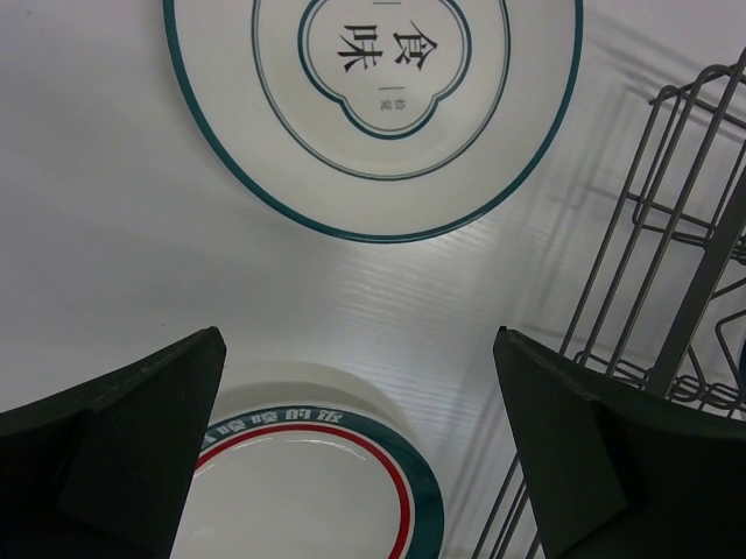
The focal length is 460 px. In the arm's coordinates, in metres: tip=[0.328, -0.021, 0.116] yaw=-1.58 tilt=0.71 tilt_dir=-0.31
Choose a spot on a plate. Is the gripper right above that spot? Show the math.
Plate: pixel (381, 121)
Where the gripper would land: (316, 276)
Gap right in the image ≈ 0.036 m
Gap up in the image ≈ 0.080 m
Image right, in the arm's axes = (cos(yaw), sin(yaw)) = (cos(-1.58), sin(-1.58)) = (-0.009, -1.000)
Image up, in the arm's axes = (-sin(yaw), cos(yaw)) = (1.000, -0.009)
Move = gap right * image right + gap up * image up = 0.036 * (-0.009, -1.000) + 0.080 * (1.000, -0.009) = (0.080, -0.037) m
Target = tip + move = (0.328, -0.021) + (0.080, -0.037) = (0.408, -0.058) m
Length of the move = sqrt(0.080^2 + (-0.037)^2) = 0.088 m
Lined up (within 0.02 m)? 0.088 >= 0.02, so no
